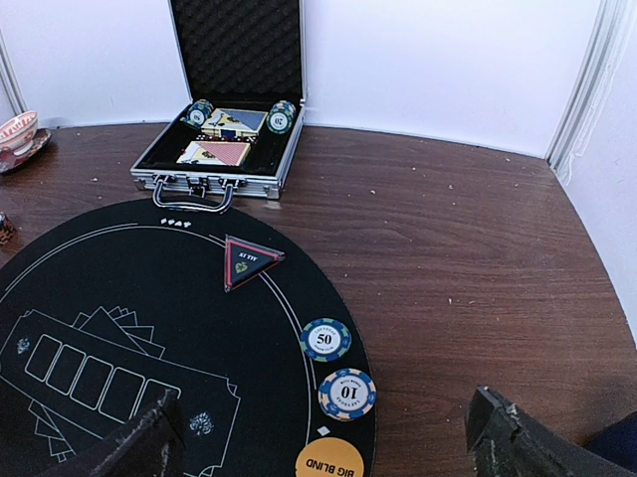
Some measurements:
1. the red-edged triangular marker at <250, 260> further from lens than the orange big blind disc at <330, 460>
Yes.
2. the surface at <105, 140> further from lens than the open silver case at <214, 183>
Yes.
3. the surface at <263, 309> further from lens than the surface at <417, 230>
No.
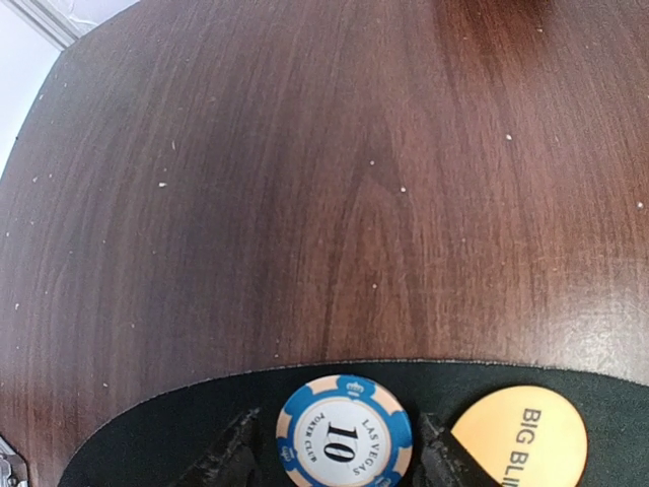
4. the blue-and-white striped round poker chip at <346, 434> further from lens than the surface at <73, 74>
No.
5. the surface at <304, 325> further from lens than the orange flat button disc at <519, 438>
Yes.
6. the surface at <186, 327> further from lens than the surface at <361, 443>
Yes.
